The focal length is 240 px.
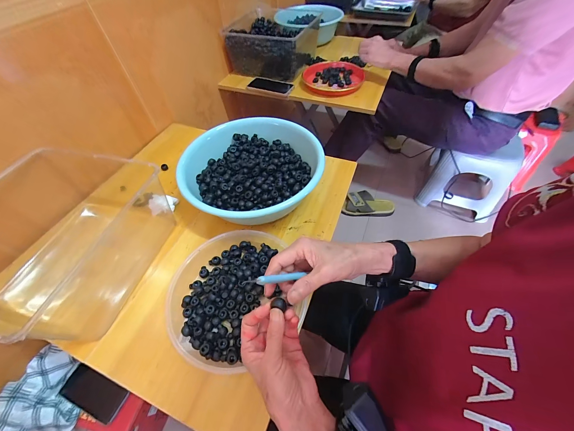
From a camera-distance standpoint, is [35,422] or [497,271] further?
[35,422]

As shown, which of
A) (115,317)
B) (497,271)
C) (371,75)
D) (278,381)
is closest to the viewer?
(497,271)

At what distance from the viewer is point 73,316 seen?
16.29 inches

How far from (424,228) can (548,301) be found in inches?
39.71

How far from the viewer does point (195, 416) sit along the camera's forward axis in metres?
0.342

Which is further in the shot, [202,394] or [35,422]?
[35,422]

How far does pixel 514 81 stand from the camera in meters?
0.677

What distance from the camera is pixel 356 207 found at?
107.8 centimetres

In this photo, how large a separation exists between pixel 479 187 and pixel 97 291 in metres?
1.519

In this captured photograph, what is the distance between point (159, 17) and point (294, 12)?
0.519m

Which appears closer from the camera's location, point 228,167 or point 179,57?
point 228,167

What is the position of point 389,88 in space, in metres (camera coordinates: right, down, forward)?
(0.341, -0.422, 0.812)

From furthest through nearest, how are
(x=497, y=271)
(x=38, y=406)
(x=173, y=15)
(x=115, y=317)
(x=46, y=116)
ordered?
(x=173, y=15) → (x=38, y=406) → (x=46, y=116) → (x=115, y=317) → (x=497, y=271)

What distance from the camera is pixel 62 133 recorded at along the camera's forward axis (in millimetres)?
531

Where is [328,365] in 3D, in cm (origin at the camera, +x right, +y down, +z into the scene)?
(13.6, 48.9, 79.3)

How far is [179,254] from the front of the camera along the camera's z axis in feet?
1.621

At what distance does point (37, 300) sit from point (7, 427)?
0.357m

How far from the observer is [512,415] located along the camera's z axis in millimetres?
152

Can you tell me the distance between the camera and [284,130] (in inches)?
23.07

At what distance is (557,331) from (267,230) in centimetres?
41.1

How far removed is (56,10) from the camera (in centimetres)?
44.8

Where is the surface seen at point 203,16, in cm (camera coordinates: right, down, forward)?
(-24.8, -59.4, 72.5)

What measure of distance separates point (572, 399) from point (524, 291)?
2.68 inches
